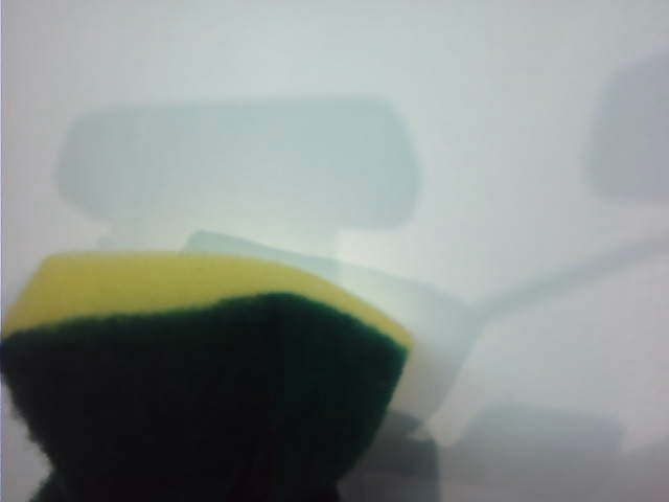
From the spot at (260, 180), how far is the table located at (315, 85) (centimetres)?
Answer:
approx. 2.2cm
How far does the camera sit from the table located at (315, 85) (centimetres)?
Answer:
approx. 9.3cm
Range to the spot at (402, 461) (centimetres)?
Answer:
approx. 9.4cm
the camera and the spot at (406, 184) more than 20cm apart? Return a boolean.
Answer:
false
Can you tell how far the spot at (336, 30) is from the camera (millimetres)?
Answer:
approx. 91mm
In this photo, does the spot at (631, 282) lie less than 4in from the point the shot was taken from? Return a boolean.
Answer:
true
